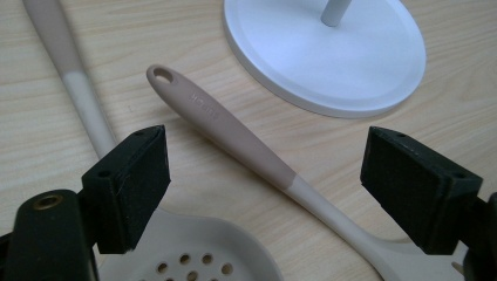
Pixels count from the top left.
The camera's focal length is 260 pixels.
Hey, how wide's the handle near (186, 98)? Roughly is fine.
2 cm
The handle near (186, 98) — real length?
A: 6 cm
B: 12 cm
B
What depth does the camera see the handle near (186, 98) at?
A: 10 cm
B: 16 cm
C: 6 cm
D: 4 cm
B
